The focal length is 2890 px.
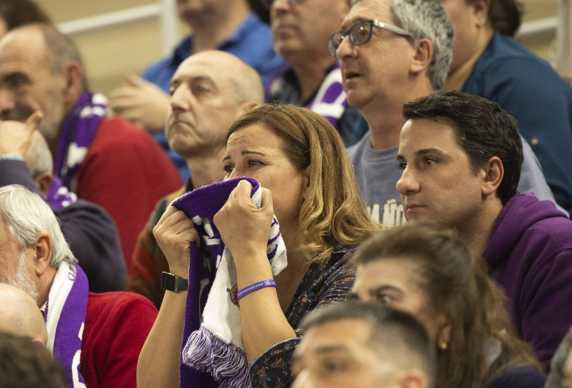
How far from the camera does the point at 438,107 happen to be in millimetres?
6383

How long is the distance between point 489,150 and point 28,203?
1.65 m

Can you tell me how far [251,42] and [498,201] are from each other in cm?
463

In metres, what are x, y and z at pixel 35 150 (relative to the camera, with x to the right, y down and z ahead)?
(-0.80, -0.14, 9.20)

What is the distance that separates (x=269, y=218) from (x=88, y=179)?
367 centimetres

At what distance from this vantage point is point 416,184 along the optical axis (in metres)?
6.30

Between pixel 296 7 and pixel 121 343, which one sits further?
pixel 296 7

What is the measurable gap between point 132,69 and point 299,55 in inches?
149

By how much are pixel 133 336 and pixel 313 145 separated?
2.76 feet

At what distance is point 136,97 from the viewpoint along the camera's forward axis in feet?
35.1

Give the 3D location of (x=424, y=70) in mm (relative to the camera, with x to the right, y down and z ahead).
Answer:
(383, -343, 8000)

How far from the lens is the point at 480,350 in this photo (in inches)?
202

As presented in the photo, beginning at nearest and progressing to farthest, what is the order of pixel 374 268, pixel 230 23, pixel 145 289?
pixel 374 268 < pixel 145 289 < pixel 230 23

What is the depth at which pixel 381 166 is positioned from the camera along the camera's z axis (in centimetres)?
776

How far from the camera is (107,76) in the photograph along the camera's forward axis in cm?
1352

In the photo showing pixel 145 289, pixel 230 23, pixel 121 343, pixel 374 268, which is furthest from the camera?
pixel 230 23

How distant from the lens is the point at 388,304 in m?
4.99

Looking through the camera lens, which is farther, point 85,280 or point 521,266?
point 85,280

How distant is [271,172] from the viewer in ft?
21.8

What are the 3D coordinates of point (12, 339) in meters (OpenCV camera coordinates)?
(-0.44, 0.24, 4.70)

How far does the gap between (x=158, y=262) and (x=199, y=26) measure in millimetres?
2879

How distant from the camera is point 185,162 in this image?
1093 centimetres

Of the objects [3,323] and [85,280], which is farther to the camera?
[85,280]
